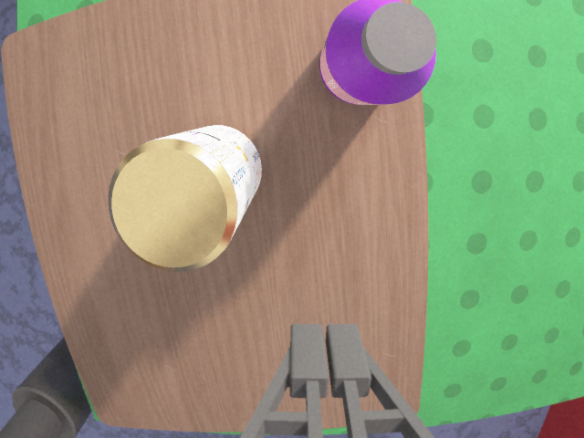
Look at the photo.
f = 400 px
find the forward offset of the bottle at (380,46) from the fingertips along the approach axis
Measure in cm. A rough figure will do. About 7 centimetres
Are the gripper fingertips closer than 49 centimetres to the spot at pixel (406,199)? Yes
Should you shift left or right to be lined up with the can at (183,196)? Left
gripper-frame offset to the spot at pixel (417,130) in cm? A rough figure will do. 8 centimetres right; 5 centimetres up; 20 centimetres forward
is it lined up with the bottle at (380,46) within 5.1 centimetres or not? No
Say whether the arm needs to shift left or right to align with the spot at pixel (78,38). Left
